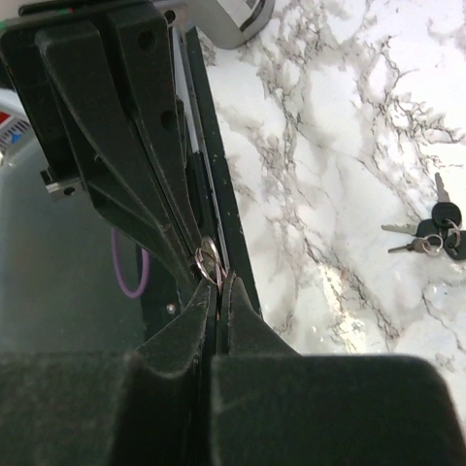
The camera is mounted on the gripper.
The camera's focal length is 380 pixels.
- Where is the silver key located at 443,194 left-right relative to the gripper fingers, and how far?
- I'd say 180 mm right.
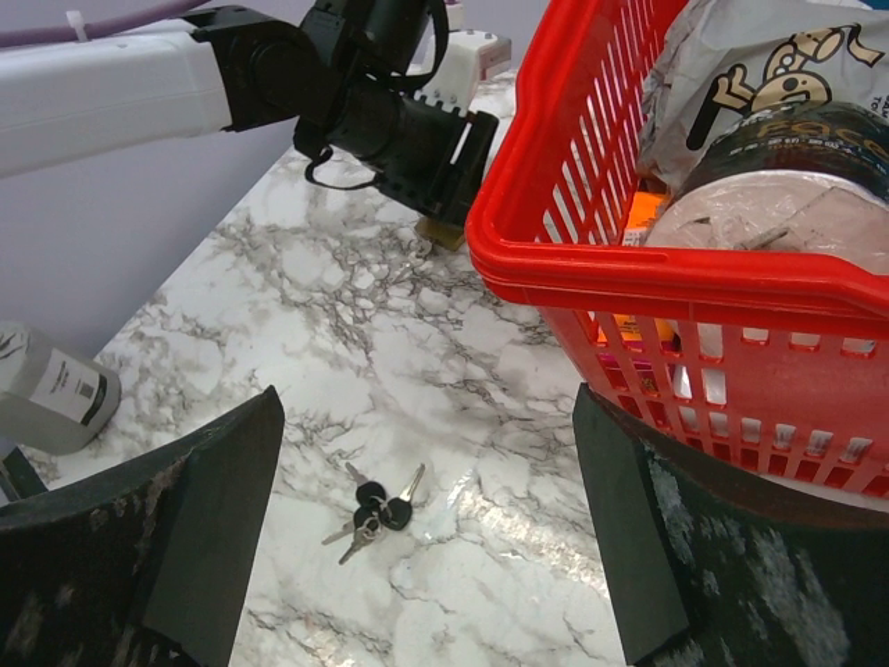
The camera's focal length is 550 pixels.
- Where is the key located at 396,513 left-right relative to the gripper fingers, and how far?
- I'd say 32 mm left.
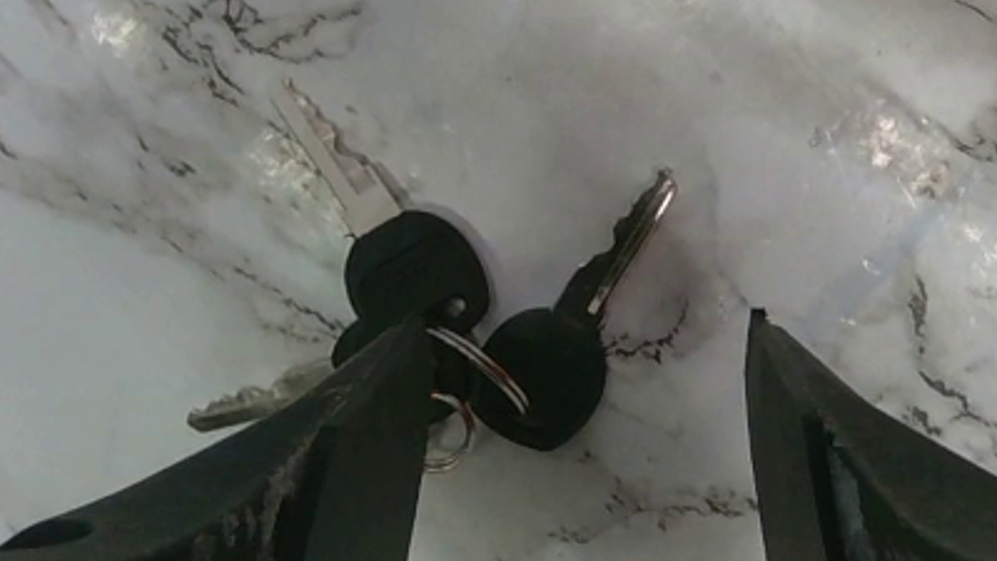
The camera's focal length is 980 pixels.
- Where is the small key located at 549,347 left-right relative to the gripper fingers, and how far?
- I'd say 7 mm left.
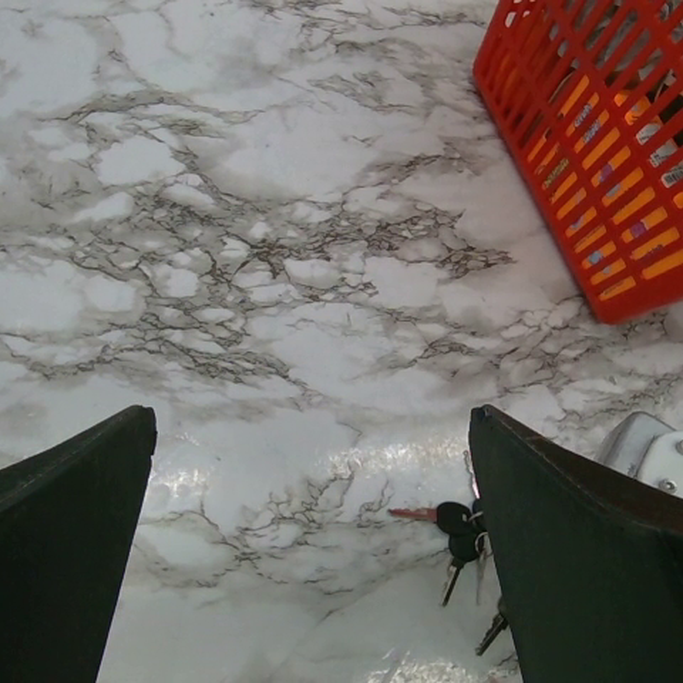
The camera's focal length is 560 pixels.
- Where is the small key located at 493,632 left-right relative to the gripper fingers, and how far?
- I'd say 105 mm right.
